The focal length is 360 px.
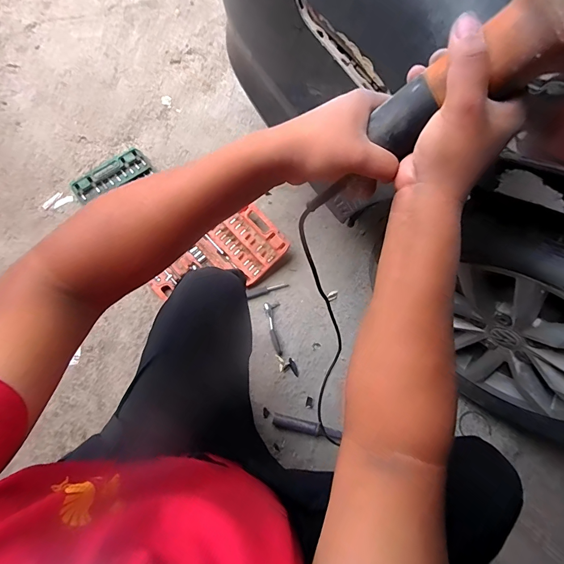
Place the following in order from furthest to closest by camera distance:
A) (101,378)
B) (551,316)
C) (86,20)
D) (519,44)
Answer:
(86,20), (101,378), (551,316), (519,44)

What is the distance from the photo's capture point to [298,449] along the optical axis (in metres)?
0.92

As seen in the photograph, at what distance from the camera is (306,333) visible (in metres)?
1.04

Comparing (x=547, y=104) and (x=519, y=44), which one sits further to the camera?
(x=547, y=104)

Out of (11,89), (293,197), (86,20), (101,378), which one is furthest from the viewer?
(86,20)

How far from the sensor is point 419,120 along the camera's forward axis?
0.30 m

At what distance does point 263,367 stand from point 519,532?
2.536ft

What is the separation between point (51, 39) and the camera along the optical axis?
4.638 feet

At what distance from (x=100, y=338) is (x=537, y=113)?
1.06 m

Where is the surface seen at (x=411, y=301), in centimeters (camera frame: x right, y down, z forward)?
(11.6, 1.8, 31.8)

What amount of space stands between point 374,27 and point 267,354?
0.79 m

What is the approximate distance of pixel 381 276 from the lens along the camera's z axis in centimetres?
34.1

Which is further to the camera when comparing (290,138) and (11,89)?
(11,89)

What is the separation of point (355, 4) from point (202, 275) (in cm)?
45.1

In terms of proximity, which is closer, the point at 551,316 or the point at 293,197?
the point at 551,316

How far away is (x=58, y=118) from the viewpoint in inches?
49.72

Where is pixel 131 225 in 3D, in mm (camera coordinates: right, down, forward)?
(-138, -52, 325)

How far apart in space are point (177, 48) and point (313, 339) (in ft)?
4.14

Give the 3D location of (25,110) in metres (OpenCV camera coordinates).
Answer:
(-0.922, -0.616, 1.279)

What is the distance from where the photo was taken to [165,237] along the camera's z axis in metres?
0.35

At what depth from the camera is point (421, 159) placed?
29.5cm

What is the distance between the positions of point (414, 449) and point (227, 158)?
12.42 inches

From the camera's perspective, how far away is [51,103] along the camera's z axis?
1298 millimetres
